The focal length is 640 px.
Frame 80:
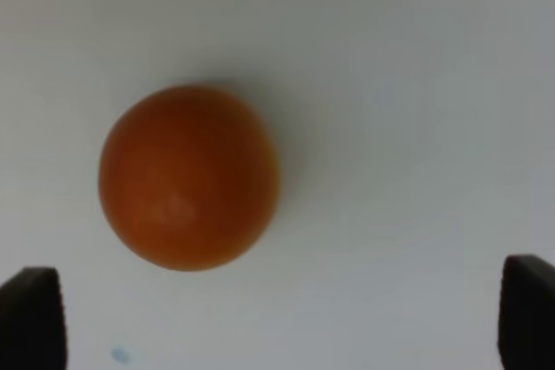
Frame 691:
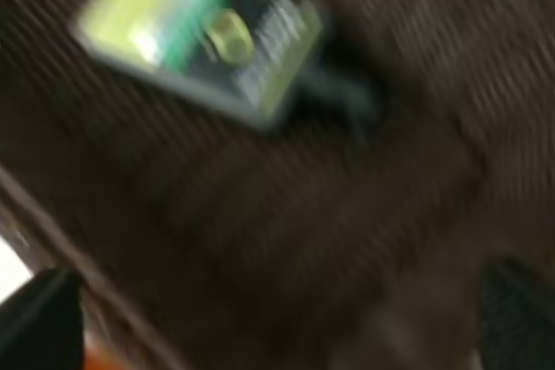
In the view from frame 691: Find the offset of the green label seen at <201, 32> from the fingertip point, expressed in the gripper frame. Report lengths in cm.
You'd move 3.0 cm to the left, 0.3 cm up and 19.6 cm forward.

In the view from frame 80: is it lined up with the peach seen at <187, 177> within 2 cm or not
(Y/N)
N

